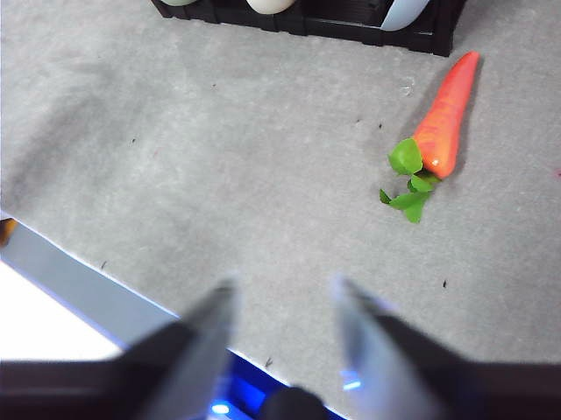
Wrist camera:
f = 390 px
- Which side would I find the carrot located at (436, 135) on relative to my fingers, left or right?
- right
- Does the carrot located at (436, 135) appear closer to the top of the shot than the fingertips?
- yes
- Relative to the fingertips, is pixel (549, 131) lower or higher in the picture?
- higher
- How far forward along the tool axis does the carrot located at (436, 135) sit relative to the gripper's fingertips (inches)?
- about 9in
